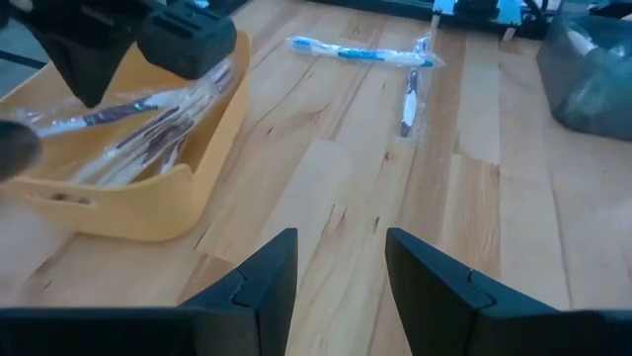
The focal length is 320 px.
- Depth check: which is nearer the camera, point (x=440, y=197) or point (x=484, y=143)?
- point (x=440, y=197)
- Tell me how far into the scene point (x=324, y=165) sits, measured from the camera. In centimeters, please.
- 29.5cm
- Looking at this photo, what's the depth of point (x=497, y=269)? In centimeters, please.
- 23.1cm
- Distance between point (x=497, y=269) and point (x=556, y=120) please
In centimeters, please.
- 21.5cm
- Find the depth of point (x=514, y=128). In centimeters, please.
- 33.6cm
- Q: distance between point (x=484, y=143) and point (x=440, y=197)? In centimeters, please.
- 9.2cm
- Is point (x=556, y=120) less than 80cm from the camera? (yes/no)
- yes
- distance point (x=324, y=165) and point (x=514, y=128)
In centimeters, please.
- 21.1cm
